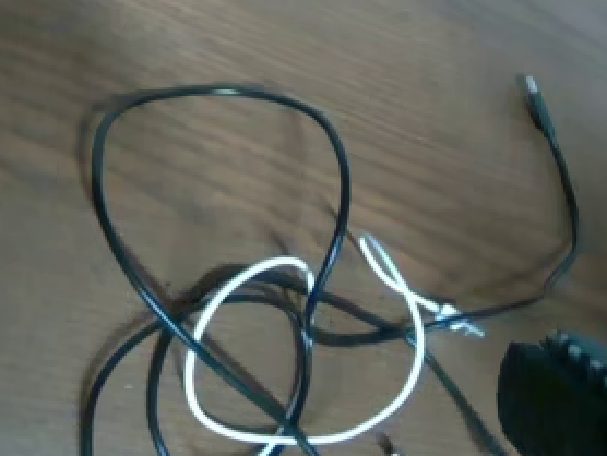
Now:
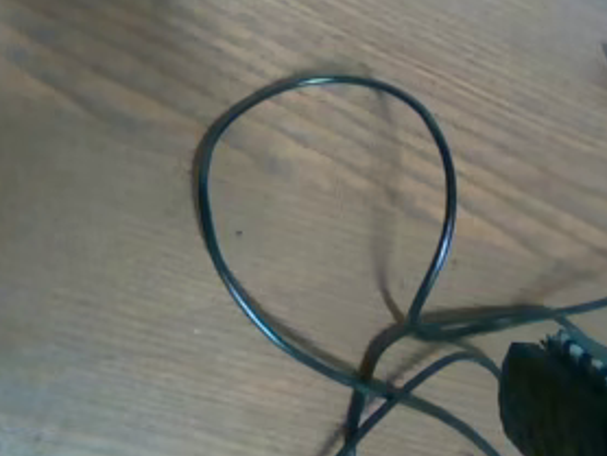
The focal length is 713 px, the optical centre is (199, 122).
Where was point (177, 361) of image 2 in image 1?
[110, 418]
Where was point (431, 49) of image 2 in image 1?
[347, 91]
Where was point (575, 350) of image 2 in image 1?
on the gripper
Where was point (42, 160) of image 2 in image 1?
out of view
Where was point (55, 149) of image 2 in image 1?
out of view
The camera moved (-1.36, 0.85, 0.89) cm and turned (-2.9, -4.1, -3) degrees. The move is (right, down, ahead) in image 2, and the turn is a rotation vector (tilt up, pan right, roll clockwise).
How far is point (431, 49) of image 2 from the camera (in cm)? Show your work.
Same point in image 1: (347, 91)
Lens distortion: small
Corrected for the turn = (347, 91) rotated by (2.9, 4.1, 3) degrees = (404, 63)
Parallax in x = 404 − 431 = -27 px
Pixels from centre = 404 − 199 = 205 px
Depth = (focal length × move right − pixels from centre × move ahead) / parallax = (713 × (-1.36) − 205 × 0.89) / (-27) = (-969.68 − 182.45) / (-27) = -1152.13 / (-27) = 42.7 cm
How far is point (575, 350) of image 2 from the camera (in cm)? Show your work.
Same point in image 1: it moves with the camera, so can't triangulate
Depth by eye ≈ 8.5 cm
